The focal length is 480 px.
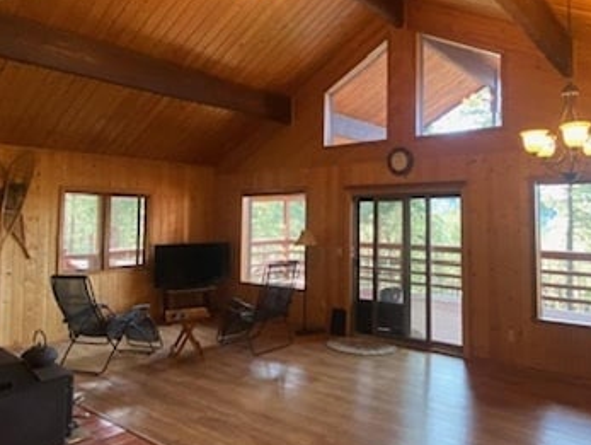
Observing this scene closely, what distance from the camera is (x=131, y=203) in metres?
7.92

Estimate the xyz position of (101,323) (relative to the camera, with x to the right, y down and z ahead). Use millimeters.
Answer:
(-1895, 1007, 5534)

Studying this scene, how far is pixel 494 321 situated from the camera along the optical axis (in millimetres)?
4912

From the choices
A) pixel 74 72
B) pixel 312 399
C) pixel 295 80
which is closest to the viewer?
pixel 312 399

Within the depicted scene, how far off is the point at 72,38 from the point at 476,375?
5.21m

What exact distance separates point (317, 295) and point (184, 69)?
11.1 ft

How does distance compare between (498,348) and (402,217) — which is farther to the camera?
(402,217)

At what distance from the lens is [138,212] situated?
798cm

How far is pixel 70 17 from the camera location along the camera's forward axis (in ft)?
16.7

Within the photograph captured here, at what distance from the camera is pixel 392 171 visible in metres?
5.89

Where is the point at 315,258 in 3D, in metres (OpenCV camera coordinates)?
(0.35, 0.49, 6.92)

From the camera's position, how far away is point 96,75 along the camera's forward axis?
542 cm

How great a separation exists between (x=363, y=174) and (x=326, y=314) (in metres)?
1.99

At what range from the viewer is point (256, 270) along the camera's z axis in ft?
26.5

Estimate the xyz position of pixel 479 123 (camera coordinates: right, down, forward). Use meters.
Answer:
(2.08, -1.12, 5.09)

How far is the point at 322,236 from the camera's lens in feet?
22.4

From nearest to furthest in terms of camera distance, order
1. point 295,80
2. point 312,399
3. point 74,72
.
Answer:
point 312,399, point 74,72, point 295,80

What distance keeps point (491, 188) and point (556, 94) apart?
117 centimetres

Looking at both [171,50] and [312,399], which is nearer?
[312,399]

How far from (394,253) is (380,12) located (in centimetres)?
291

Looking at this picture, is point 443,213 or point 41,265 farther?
point 41,265

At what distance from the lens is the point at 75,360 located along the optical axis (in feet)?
19.6

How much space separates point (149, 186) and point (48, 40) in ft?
10.2
